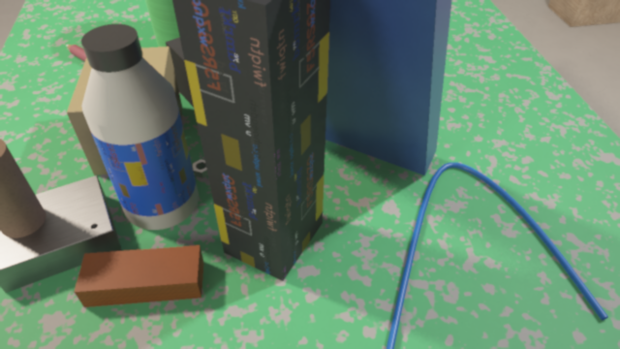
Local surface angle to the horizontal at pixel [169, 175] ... 90°
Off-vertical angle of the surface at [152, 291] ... 0°
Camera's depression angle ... 45°
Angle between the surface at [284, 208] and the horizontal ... 90°
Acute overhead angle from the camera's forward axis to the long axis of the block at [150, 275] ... 84°
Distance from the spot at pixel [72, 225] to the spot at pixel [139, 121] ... 4 inches
